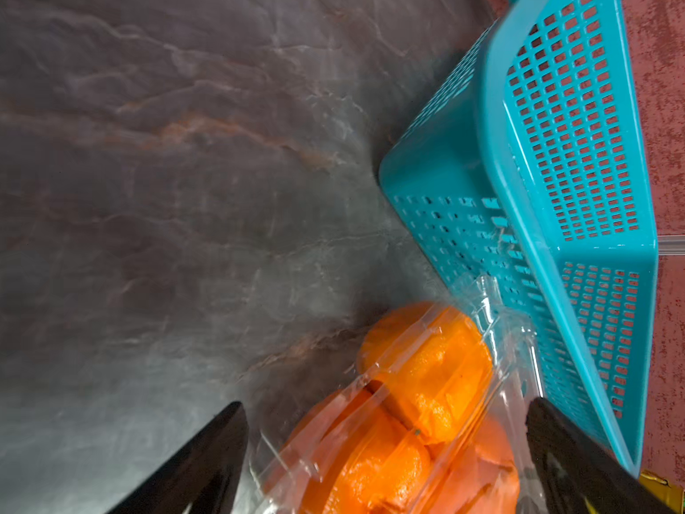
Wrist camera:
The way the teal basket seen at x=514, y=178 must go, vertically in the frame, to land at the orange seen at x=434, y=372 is down.
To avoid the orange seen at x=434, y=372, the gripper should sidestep left.
